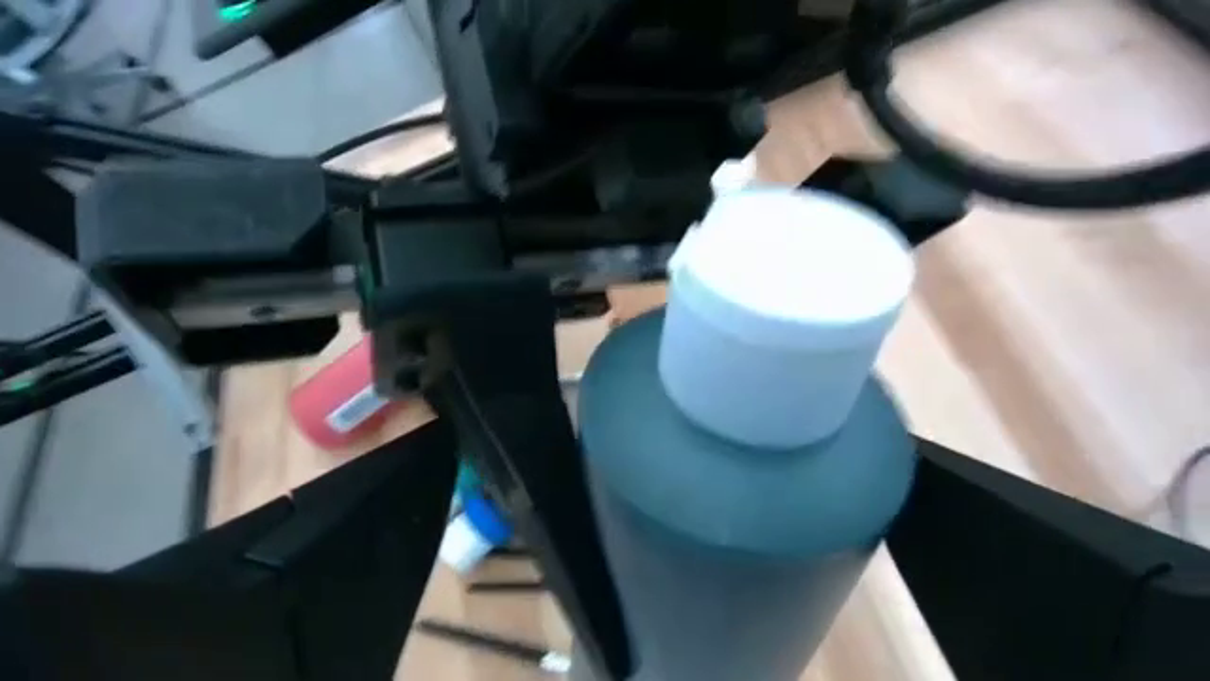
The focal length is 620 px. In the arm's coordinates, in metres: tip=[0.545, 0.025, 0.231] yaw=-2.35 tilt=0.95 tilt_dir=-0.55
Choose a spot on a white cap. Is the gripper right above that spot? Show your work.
White cap: pixel (791, 271)
Spot straight below the gripper: (664, 448)
Offset right in the image: about 0.025 m
Offset up in the image: about 0.002 m
Image right, in the arm's axes = (cos(yaw), sin(yaw)) = (cos(-2.35), sin(-2.35)) = (-0.703, -0.711)
Image up, in the arm's axes = (-sin(yaw), cos(yaw)) = (0.711, -0.703)
Move = offset right * image right + offset up * image up = 0.025 * (-0.703, -0.711) + 0.002 * (0.711, -0.703) = (-0.016, -0.019) m
Goal = tip + move = (0.545, 0.025) + (-0.016, -0.019) = (0.529, 0.006) m
Length of the move = sqrt((-0.016)^2 + (-0.019)^2) = 0.025 m
Lined up (within 0.02 m)? 0.025 >= 0.02, so no
